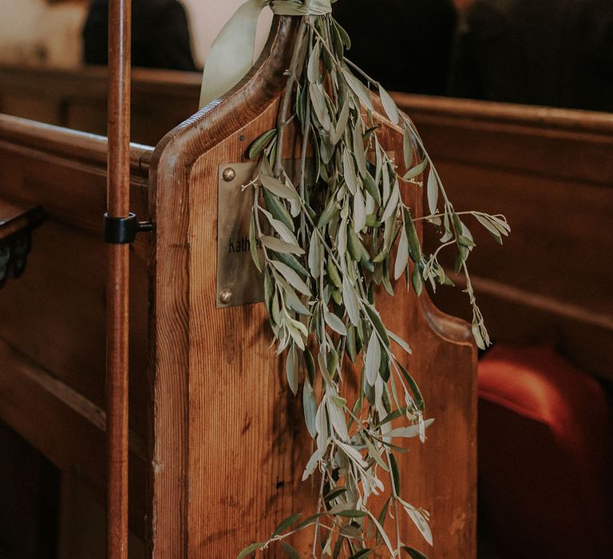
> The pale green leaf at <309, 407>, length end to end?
0.07 meters
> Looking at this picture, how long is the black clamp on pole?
0.05 meters
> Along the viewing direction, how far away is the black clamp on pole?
1.19 meters
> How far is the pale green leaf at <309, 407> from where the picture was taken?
1.31 meters
